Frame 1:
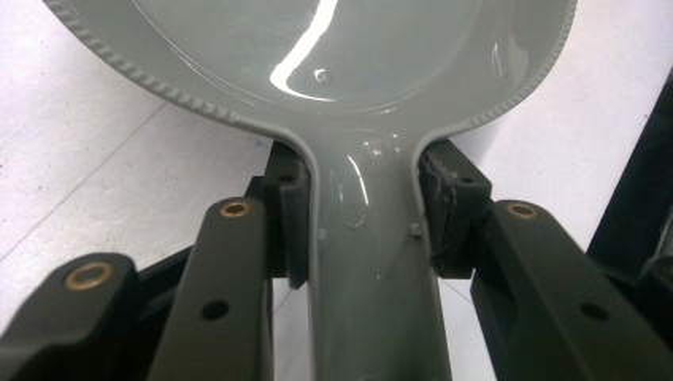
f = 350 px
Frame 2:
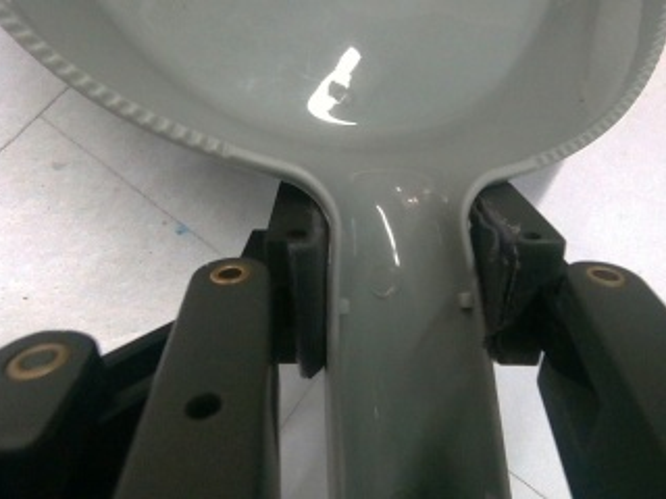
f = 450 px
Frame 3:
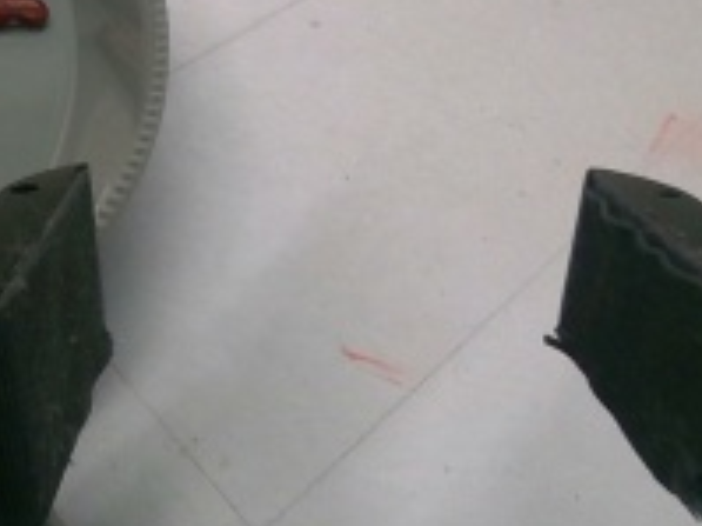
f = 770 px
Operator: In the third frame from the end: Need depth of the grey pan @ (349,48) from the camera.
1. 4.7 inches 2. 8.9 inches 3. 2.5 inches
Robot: 1
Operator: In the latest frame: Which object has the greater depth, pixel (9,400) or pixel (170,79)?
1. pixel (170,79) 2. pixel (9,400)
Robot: 1
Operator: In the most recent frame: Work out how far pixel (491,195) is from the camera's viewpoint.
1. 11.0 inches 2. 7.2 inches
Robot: 2
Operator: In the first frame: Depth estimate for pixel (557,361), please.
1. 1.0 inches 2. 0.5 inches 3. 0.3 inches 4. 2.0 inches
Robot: 4
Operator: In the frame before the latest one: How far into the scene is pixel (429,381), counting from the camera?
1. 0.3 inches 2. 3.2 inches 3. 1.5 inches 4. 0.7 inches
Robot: 2
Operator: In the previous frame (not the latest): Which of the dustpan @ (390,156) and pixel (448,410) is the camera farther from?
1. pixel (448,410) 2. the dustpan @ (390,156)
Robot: 2
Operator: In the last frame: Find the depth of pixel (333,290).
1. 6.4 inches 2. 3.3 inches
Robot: 1
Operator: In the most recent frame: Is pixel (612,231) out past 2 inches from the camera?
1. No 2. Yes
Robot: 2
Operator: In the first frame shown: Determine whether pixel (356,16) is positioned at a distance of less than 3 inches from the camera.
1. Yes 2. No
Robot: 2
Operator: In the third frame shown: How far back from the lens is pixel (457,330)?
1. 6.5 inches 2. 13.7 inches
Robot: 1
